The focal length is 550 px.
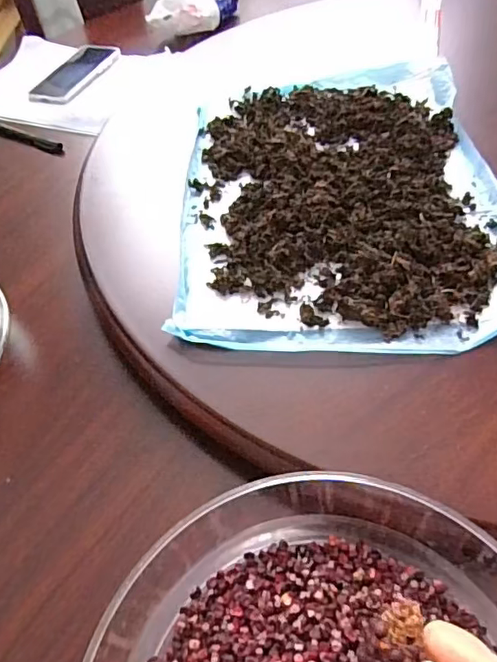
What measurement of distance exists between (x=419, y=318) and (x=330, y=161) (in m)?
0.215

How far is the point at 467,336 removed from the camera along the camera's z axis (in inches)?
16.86

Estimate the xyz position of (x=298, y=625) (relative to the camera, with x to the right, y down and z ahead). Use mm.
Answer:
(29, 172, 328)

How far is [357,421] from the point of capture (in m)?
0.391

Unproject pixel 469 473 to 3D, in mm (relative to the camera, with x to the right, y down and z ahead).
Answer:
(145, 94, 366)

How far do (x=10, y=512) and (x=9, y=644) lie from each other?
8.9 centimetres

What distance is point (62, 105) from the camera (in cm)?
77.1

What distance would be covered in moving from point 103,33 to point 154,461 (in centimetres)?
100.6

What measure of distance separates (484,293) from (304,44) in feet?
1.583

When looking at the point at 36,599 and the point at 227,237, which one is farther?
the point at 227,237

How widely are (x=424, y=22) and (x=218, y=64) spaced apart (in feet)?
0.951

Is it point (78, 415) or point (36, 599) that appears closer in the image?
point (36, 599)

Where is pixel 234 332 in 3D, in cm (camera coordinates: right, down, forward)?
(-1.1, 0.1, 44.1)

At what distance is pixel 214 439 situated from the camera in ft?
1.335

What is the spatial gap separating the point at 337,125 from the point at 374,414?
1.200 feet

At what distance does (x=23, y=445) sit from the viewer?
1.456 feet

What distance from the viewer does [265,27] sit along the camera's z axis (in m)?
0.794

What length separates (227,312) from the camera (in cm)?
45.4

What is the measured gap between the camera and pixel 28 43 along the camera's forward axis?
2.884ft

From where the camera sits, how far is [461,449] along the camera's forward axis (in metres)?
0.376

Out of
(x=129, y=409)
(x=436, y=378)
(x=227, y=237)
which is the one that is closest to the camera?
(x=436, y=378)

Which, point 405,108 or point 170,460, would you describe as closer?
point 170,460

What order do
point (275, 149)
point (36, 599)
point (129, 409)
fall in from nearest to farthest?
1. point (36, 599)
2. point (129, 409)
3. point (275, 149)
